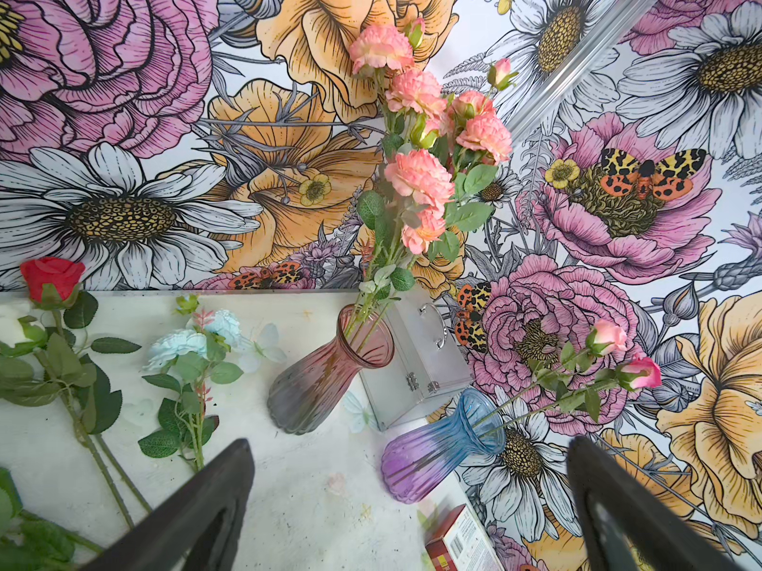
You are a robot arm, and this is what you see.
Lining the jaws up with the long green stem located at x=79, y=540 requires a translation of 32.7 cm to the left and 26.9 cm down.
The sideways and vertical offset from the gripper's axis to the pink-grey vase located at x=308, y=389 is 15.9 cm to the left and 27.1 cm down.
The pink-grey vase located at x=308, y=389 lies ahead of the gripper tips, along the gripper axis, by 29.6 cm.
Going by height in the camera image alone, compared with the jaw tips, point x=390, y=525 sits lower.
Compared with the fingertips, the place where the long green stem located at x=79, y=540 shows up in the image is lower.
